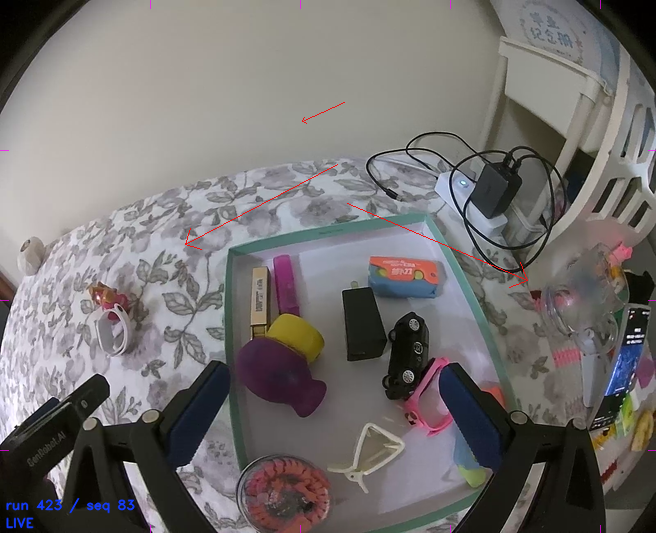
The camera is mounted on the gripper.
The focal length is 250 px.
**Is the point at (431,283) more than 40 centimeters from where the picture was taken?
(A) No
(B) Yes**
(A)

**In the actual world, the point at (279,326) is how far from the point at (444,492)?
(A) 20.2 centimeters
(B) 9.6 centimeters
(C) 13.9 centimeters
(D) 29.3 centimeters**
(A)

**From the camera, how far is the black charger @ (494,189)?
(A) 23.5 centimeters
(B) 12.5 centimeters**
(A)

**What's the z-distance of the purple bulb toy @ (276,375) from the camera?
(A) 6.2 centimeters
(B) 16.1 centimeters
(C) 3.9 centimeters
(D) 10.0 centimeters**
(B)

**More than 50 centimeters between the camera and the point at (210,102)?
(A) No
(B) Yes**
(A)

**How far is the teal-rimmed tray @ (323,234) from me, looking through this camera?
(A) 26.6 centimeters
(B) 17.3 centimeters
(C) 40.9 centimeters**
(A)

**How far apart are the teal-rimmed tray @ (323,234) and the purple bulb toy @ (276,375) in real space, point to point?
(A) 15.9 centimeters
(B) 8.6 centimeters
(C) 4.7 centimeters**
(A)

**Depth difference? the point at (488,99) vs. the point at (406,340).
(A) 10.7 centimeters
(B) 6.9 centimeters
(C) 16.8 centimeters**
(A)

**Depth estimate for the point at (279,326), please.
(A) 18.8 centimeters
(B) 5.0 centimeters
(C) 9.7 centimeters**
(A)

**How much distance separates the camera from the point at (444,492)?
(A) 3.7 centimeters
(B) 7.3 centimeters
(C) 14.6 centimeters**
(C)

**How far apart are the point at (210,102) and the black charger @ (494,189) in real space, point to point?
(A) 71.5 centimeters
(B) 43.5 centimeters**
(B)

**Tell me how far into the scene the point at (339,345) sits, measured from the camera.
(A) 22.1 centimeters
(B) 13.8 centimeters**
(A)

